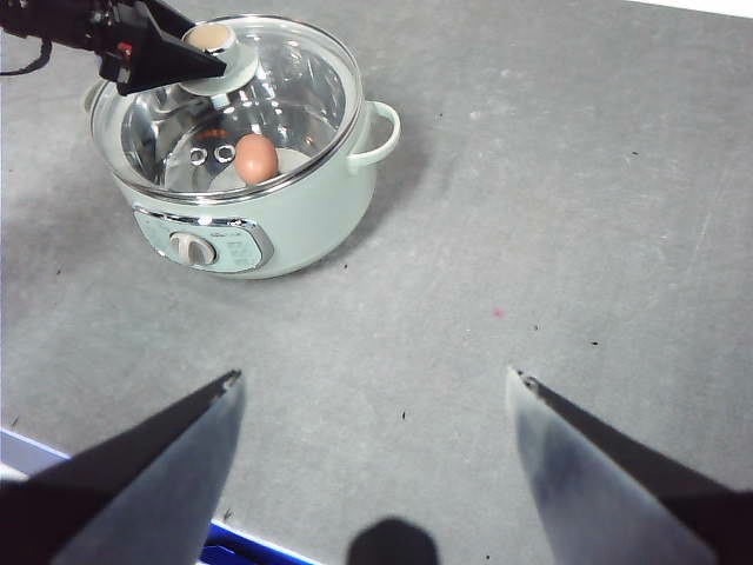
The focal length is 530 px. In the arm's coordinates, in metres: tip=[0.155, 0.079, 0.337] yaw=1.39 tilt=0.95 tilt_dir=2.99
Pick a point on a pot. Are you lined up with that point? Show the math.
Pot: pixel (307, 212)
Where the gripper would land, going straight down: (399, 547)
Error right in the image ≈ -0.076 m
Error up in the image ≈ 0.246 m
Image right, in the arm's axes = (cos(yaw), sin(yaw)) = (cos(1.39), sin(1.39)) = (0.180, 0.984)
Image up, in the arm's axes = (-sin(yaw), cos(yaw)) = (-0.984, 0.180)
Move = error right × image right + error up × image up = -0.076 × (0.180, 0.984) + 0.246 × (-0.984, 0.180) = (-0.256, -0.031) m
Goal = tip + move = (0.155, 0.079) + (-0.256, -0.031) = (-0.101, 0.048) m
Distance to move = √((-0.256)² + (-0.031)²) = 0.258 m
Lined up (within 0.02 m)? 0.258 ≥ 0.02, so no
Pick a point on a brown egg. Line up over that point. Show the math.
Brown egg: pixel (257, 157)
Where the gripper would land, going straight down: (399, 547)
Error right in the image ≈ -0.132 m
Error up in the image ≈ 0.322 m
Image right, in the arm's axes = (cos(yaw), sin(yaw)) = (cos(1.39), sin(1.39)) = (0.180, 0.984)
Image up, in the arm's axes = (-sin(yaw), cos(yaw)) = (-0.984, 0.180)
Move = error right × image right + error up × image up = -0.132 × (0.180, 0.984) + 0.322 × (-0.984, 0.180) = (-0.341, -0.072) m
Goal = tip + move = (0.155, 0.079) + (-0.341, -0.072) = (-0.186, 0.007) m
Distance to move = √((-0.341)² + (-0.072)²) = 0.349 m
Lined up before moving (within 0.02 m)? 0.349 ≥ 0.02, so no
